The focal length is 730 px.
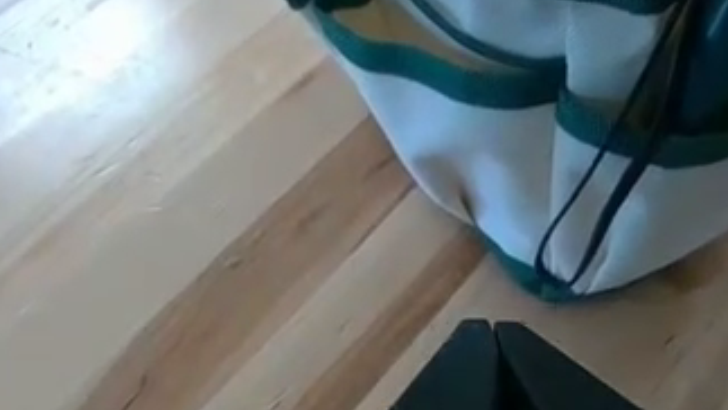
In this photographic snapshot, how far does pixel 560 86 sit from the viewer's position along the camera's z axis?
7.44 inches

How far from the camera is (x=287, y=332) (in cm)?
28.1

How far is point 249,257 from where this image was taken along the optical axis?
0.304 metres

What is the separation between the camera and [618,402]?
0.074 metres

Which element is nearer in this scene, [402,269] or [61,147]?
[402,269]

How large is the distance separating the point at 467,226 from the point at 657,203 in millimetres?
102

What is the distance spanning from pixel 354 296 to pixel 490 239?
5.8cm

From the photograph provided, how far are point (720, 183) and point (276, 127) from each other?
204mm

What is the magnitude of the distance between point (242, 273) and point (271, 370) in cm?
4.6

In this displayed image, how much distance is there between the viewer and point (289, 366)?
0.273 m

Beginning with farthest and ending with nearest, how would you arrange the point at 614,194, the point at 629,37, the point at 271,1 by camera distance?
the point at 271,1, the point at 614,194, the point at 629,37

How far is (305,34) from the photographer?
382 millimetres

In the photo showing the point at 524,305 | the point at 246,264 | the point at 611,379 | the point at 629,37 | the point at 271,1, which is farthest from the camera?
the point at 271,1

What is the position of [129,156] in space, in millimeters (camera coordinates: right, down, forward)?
(-108, -22, 347)

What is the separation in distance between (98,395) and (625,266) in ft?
0.647

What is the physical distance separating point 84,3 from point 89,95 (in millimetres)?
76

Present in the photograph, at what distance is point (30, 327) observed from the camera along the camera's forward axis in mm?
299

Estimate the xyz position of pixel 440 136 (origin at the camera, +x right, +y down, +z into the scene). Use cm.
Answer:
(2.4, -2.1, 22.4)

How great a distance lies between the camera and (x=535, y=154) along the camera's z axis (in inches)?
8.33

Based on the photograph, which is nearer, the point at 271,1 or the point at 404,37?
the point at 404,37

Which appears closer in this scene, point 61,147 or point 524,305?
point 524,305

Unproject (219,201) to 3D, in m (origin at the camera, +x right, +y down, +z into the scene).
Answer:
(-0.062, -0.001, 0.324)

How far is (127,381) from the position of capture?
0.279 meters
